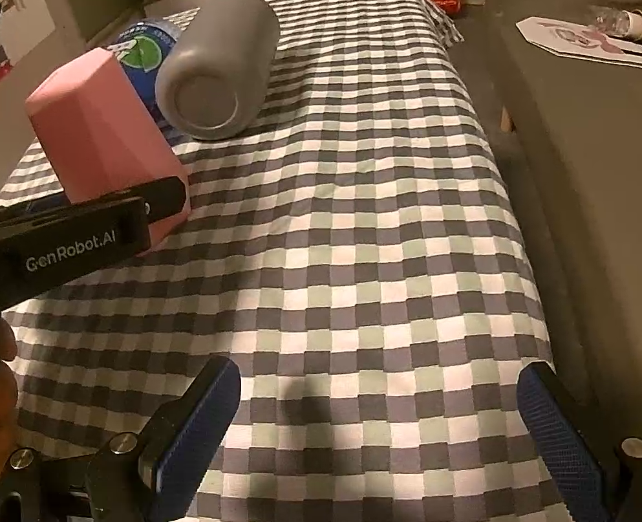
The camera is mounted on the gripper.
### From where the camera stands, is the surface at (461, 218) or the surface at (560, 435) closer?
the surface at (560, 435)

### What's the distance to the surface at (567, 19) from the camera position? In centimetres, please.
~69.4 cm

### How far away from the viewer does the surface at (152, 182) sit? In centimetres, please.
~17.0 cm

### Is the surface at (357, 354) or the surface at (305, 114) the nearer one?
the surface at (357, 354)

